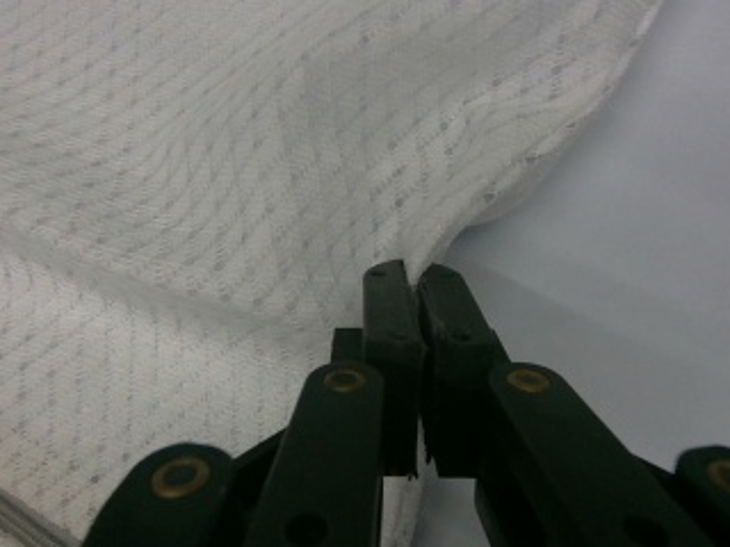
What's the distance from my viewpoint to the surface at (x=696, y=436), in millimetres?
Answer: 110 mm
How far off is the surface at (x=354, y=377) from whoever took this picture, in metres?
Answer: 0.069 m
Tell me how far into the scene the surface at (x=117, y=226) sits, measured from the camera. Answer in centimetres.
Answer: 11.8 cm
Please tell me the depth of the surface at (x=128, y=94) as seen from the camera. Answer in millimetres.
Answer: 126 mm
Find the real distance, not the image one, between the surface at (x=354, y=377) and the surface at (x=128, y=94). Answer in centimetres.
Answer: 10.1 cm
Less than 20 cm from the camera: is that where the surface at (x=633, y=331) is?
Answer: Yes
